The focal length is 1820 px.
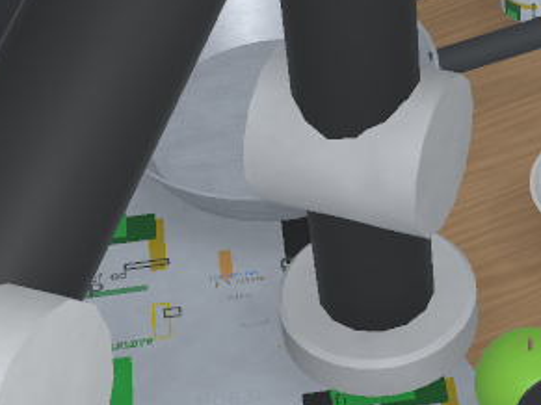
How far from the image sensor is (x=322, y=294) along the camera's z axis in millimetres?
1136

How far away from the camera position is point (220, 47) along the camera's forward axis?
1.38 m

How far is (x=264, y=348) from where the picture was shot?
1.18 meters

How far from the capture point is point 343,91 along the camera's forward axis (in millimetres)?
994

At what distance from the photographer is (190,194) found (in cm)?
122.8

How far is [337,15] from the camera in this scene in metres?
0.96

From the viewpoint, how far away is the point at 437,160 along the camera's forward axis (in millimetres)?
1033
